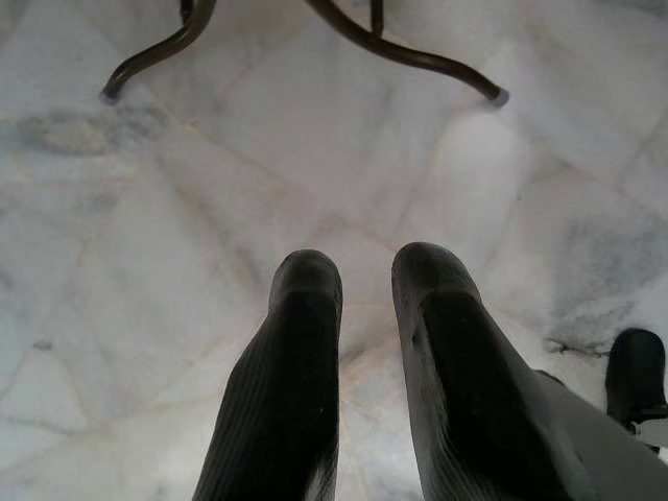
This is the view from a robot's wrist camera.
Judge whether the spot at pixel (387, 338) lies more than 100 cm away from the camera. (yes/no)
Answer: no
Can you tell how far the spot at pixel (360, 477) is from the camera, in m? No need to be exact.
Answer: 0.64
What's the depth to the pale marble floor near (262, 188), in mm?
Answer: 685
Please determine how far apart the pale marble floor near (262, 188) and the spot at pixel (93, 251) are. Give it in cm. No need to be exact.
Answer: 30
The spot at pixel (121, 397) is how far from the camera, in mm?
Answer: 679
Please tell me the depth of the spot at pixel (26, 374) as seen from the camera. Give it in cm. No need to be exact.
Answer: 69
